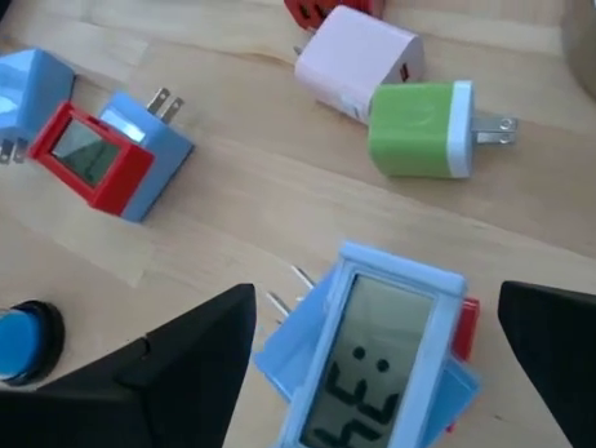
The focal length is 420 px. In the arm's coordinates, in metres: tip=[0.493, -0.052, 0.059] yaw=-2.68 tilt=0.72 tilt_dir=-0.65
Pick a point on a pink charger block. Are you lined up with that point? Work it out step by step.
Pink charger block: pixel (361, 53)
Spot straight below the gripper: (385, 302)
Offset right in the image: about -0.019 m
Offset up in the image: about 0.112 m
Image right, in the arm's axes = (cos(yaw), sin(yaw)) = (cos(-2.68), sin(-2.68)) = (-0.895, -0.445)
Image up, in the arm's axes = (-sin(yaw), cos(yaw)) = (0.445, -0.895)
Move = offset right * image right + offset up * image up = -0.019 * (-0.895, -0.445) + 0.112 * (0.445, -0.895) = (0.067, -0.092) m
Goal = tip + move = (0.493, -0.052) + (0.067, -0.092) = (0.560, -0.144) m
Distance to move = sqrt(0.067^2 + (-0.092)^2) = 0.114 m
Lined up (within 0.02 m)? 0.114 >= 0.02, so no
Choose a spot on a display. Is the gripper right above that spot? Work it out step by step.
Display: pixel (369, 362)
Spot straight below the gripper: (385, 302)
Offset right in the image: about -0.005 m
Offset up in the image: about -0.015 m
Image right, in the arm's axes = (cos(yaw), sin(yaw)) = (cos(-2.68), sin(-2.68)) = (-0.895, -0.445)
Image up, in the arm's axes = (-sin(yaw), cos(yaw)) = (0.445, -0.895)
Move = offset right * image right + offset up * image up = -0.005 * (-0.895, -0.445) + (-0.015) * (0.445, -0.895) = (-0.002, 0.016) m
Goal = tip + move = (0.493, -0.052) + (-0.002, 0.016) = (0.491, -0.036) m
Distance to move = sqrt((-0.002)^2 + 0.016^2) = 0.016 m
Lined up (within 0.02 m)? 0.016 < 0.02, so yes
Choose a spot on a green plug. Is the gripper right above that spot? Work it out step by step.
Green plug: pixel (427, 129)
Spot straight below the gripper: (385, 302)
Offset right in the image: about 0.008 m
Offset up in the image: about 0.068 m
Image right, in the arm's axes = (cos(yaw), sin(yaw)) = (cos(-2.68), sin(-2.68)) = (-0.895, -0.445)
Image up, in the arm's axes = (-sin(yaw), cos(yaw)) = (0.445, -0.895)
Move = offset right * image right + offset up * image up = 0.008 * (-0.895, -0.445) + 0.068 * (0.445, -0.895) = (0.023, -0.064) m
Goal = tip + move = (0.493, -0.052) + (0.023, -0.064) = (0.516, -0.116) m
Distance to move = sqrt(0.023^2 + (-0.064)^2) = 0.068 m
Lined up (within 0.02 m)? 0.068 >= 0.02, so no
